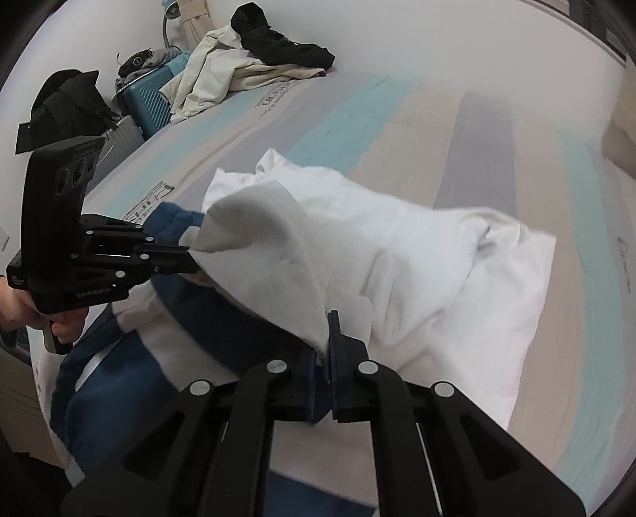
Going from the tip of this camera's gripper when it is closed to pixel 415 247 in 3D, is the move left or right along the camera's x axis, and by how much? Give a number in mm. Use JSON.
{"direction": "right", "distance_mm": 86}

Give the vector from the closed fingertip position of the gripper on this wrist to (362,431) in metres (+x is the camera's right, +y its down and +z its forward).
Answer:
(0.034, 0.116, 0.047)

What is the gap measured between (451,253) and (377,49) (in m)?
0.77

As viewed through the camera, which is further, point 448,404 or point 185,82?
point 185,82

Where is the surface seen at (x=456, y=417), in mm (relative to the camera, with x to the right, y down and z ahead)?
(38, 46, 52)

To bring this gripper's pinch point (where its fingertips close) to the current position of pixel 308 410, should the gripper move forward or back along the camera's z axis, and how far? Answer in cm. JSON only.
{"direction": "back", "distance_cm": 6.4}

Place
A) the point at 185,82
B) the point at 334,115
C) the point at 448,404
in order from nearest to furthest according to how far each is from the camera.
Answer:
the point at 448,404 → the point at 334,115 → the point at 185,82

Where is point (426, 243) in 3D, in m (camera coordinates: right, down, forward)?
(0.100, -0.015, 0.224)

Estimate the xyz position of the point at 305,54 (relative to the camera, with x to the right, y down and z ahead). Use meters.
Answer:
(-0.057, -0.658, 0.591)

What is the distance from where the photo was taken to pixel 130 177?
0.55 m

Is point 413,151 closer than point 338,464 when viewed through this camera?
No

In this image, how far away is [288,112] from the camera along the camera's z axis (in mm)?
565

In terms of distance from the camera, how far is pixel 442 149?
0.41m

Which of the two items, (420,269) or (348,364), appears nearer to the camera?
(348,364)

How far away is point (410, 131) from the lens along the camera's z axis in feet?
1.48

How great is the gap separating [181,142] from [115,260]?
0.65m

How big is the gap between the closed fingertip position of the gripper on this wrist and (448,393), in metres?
0.08

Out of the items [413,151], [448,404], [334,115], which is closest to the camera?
[448,404]

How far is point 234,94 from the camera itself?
0.71m

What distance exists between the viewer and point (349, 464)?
15.7 cm

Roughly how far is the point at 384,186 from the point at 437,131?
247 millimetres

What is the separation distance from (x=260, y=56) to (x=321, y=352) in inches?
35.64

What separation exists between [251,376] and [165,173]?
62.6 centimetres

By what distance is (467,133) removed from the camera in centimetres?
43.3

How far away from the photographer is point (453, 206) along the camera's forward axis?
323 millimetres

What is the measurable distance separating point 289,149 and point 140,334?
0.42 m

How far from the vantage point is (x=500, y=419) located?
15.0 centimetres
